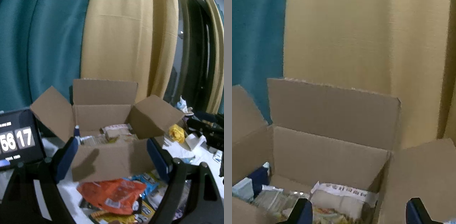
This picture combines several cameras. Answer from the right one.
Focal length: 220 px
### What's the camera's distance to point [286, 40]? Reply in plain English.
Looks like 39.3 centimetres.

### Roughly how far is point [286, 40] from the blue-and-white carton near [255, 183] in the actual scene? Reply in plain English.
Straight line: 28.3 centimetres.

### What is the depth value of the blue-and-white carton near [255, 183]? Reply in plain English.
It's 39.9 centimetres away.

### What's the range from the camera to point [252, 210]? Reply in plain English.
Depth: 21.9 centimetres.

### Work out how much farther point [390, 129] lies from the camera than point [443, 215] does. Reply in plain English.
That's about 19.8 centimetres.

